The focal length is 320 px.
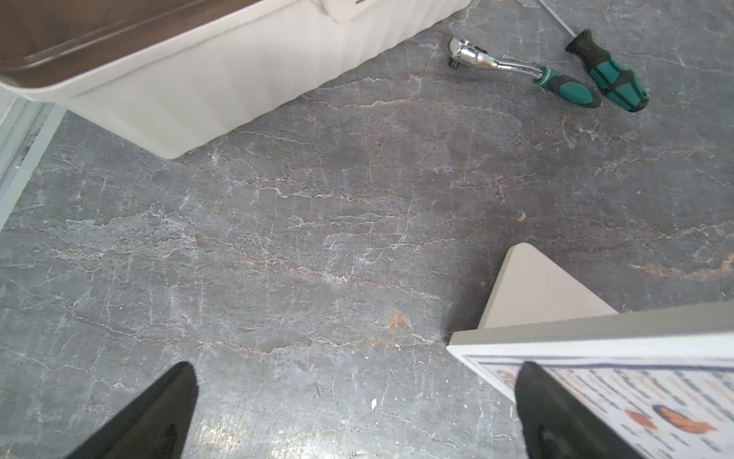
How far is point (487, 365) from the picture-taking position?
0.234 m

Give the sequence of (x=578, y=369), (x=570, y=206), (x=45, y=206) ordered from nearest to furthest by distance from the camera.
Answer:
1. (x=578, y=369)
2. (x=45, y=206)
3. (x=570, y=206)

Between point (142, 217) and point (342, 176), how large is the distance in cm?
16.0

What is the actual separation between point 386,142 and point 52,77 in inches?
8.50

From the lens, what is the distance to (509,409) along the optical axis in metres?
0.276

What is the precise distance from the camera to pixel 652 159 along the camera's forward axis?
1.053 feet

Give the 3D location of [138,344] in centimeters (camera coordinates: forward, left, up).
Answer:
(23.8, 16.7, -7.7)

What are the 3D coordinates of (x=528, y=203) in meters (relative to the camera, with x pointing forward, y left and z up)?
(0.296, -0.143, 0.024)

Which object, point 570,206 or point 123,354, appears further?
point 570,206

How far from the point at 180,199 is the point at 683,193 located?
456mm

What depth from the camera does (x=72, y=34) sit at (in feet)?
0.357

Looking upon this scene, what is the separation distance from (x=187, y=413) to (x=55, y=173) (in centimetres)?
25.3

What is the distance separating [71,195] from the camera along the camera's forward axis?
23.8cm

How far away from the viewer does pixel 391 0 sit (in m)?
0.197

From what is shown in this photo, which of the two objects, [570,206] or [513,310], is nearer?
[513,310]

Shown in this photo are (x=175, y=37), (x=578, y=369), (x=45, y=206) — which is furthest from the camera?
(x=45, y=206)

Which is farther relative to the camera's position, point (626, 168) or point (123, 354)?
point (626, 168)

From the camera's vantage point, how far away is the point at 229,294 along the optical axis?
250 mm

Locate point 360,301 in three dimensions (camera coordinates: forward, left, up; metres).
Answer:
(0.265, 0.006, -0.052)

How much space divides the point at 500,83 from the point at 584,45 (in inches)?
3.39

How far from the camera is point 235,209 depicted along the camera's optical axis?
25.6 cm

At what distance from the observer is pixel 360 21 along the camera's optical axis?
0.649 feet

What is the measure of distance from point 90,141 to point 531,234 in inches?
14.66
